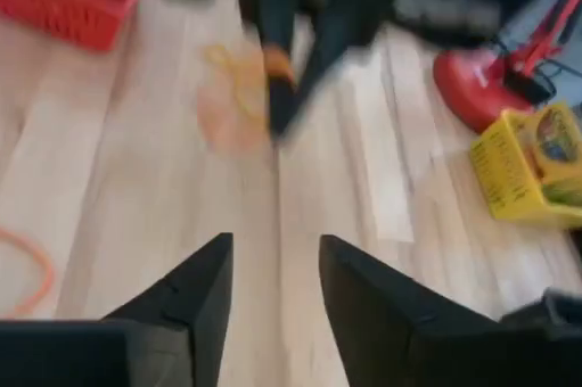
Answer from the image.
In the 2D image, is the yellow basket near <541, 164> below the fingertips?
no
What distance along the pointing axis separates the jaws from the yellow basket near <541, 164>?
24.2cm
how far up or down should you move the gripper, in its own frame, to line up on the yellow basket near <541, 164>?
down: 5.1cm
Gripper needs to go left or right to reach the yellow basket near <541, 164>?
right
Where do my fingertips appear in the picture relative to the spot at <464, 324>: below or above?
above
